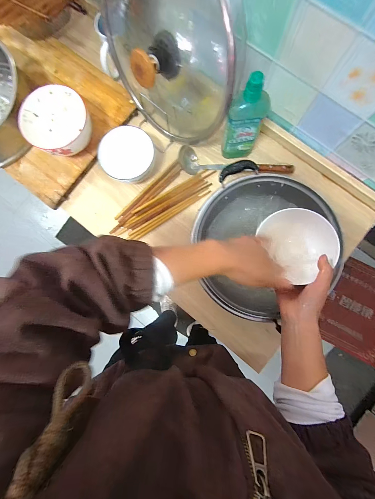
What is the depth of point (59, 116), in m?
0.466
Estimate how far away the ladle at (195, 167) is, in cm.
51.3
